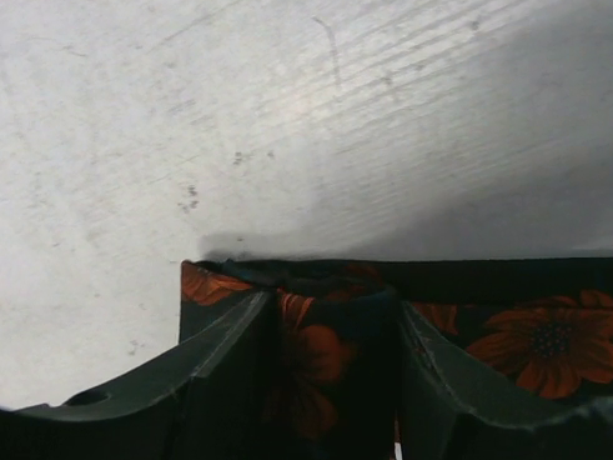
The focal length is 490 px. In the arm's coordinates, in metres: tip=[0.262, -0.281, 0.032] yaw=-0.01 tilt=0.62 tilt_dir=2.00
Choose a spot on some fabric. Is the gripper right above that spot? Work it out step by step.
Fabric: at (578, 330)
Where the gripper would land: (330, 308)
Error right in the image ≈ 0.071 m
Error up in the image ≈ 0.000 m
Image right, in the arm's axes = (cos(yaw), sin(yaw)) = (cos(-0.01), sin(-0.01)) = (1.000, -0.010)
Image up, in the arm's axes = (-sin(yaw), cos(yaw)) = (0.010, 1.000)
Move = error right · image right + error up · image up = 0.071 · (1.000, -0.010) + 0.000 · (0.010, 1.000) = (0.071, -0.001) m
Goal = tip + move = (0.262, -0.281) + (0.071, -0.001) = (0.333, -0.282) m
Distance to move = √(0.071² + (-0.001)²) = 0.071 m
Lined up (within 0.02 m)? 0.071 ≥ 0.02, so no
